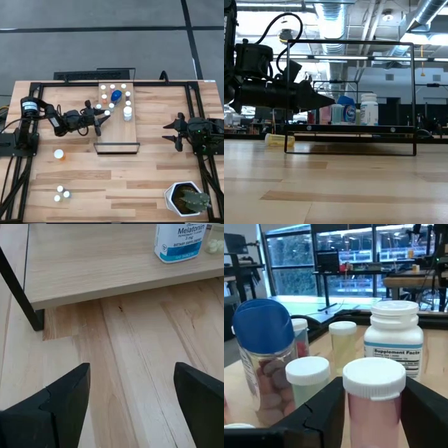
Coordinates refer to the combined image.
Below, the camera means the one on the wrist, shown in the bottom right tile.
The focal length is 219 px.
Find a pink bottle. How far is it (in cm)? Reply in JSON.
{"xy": [372, 406], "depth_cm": 8.6}
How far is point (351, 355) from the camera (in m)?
0.226
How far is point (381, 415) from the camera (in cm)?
8.8
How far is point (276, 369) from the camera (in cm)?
15.1
